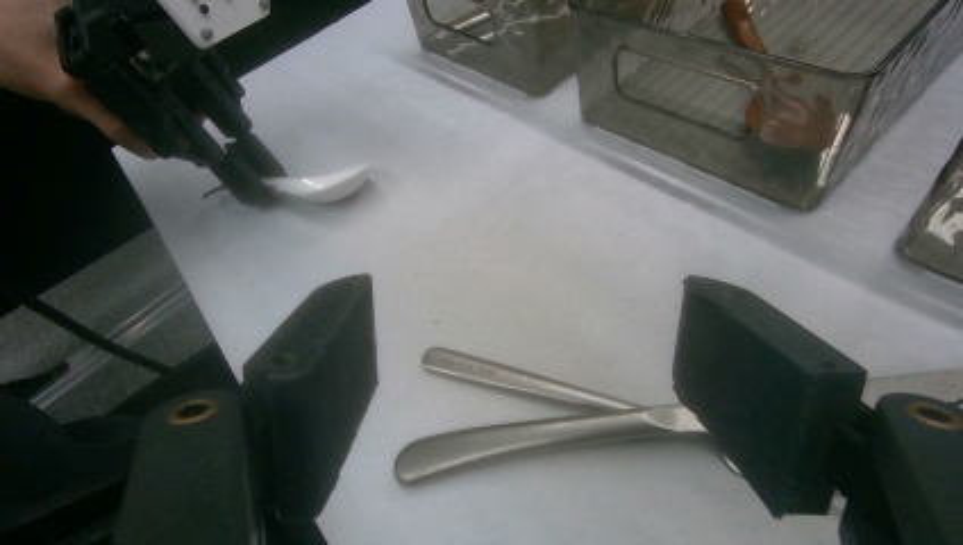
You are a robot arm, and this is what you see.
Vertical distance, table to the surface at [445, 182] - 0 inches
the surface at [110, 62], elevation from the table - 5 inches
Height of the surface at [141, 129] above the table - 3 inches
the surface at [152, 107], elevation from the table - 4 inches
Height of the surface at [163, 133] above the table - 3 inches
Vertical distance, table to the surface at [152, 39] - 5 inches
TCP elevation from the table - 4 inches
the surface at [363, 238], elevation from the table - 0 inches
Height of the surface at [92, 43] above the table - 5 inches
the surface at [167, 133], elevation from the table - 3 inches
